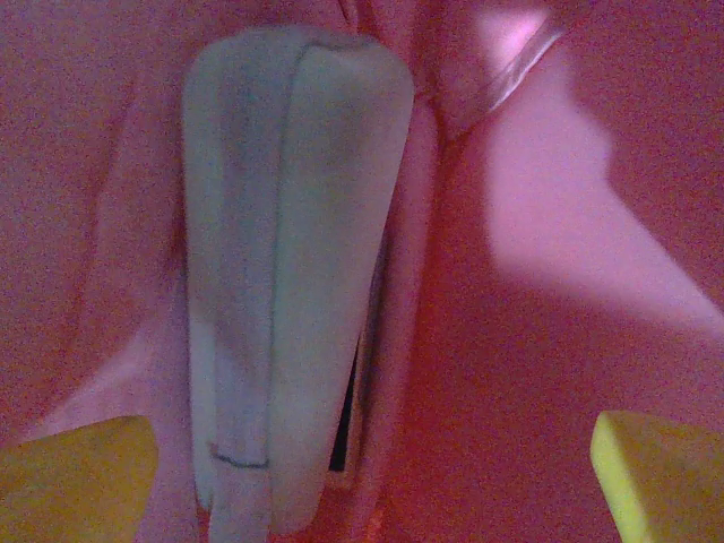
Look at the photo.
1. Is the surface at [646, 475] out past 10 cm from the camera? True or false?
False.
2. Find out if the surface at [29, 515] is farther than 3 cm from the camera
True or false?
True.
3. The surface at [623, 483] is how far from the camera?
8.4 cm.
